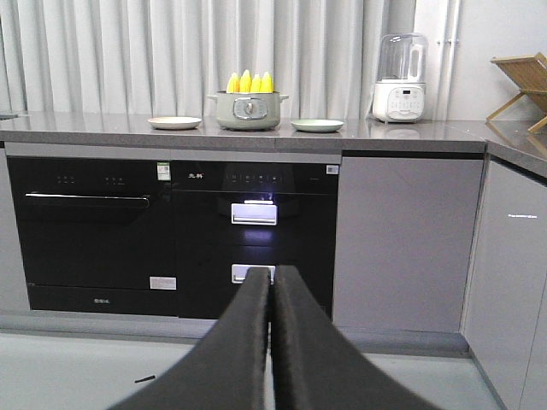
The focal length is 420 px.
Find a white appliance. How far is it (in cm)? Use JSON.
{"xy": [399, 87], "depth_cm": 174.7}
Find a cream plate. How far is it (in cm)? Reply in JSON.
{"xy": [162, 123], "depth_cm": 152.0}
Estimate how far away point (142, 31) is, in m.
1.972
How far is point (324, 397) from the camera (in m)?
0.060
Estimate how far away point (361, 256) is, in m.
1.522
